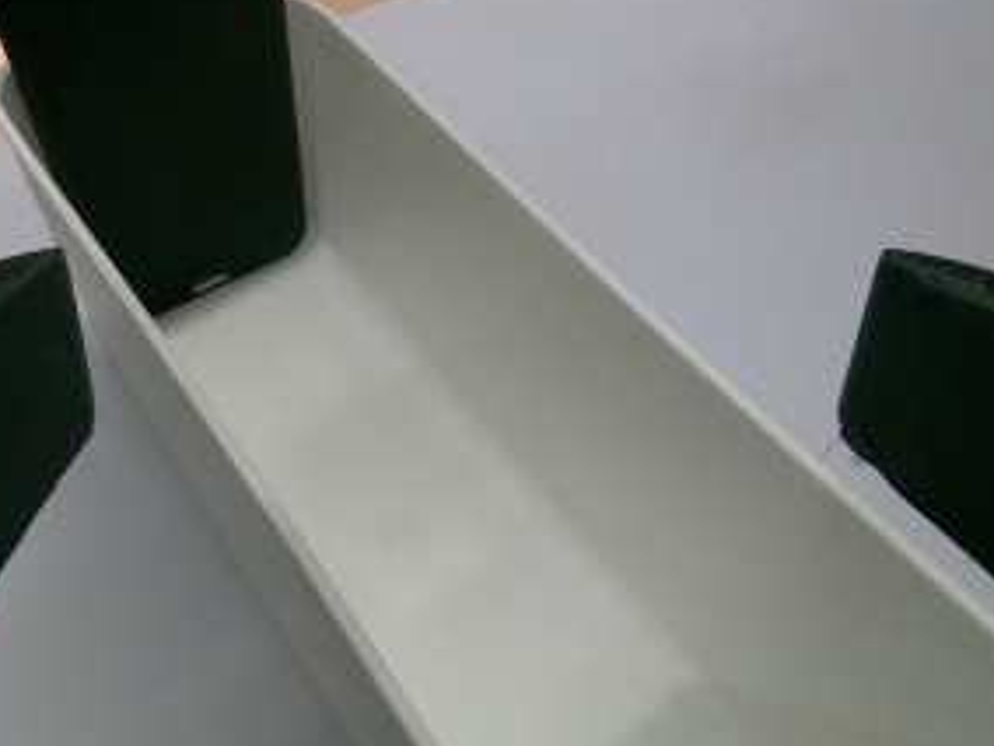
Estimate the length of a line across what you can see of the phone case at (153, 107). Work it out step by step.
True size ≈ 7.7 cm
Edge pixels: (34, 119), (292, 94)
Size in pixels = √((292 - 34)² + (119 - 94)²) = 259 px
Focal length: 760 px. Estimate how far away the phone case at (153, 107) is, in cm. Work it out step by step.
Depth = focal length × true size / size in pixels = 760 × 7.7 / 259 = 22.6 cm
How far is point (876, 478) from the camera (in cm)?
25.9
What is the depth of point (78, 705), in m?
0.19
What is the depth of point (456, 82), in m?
0.37
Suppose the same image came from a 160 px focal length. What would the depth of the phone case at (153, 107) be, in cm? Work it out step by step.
Depth = focal length × true size / size in pixels = 160 × 7.7 / 259 = 4.8 cm
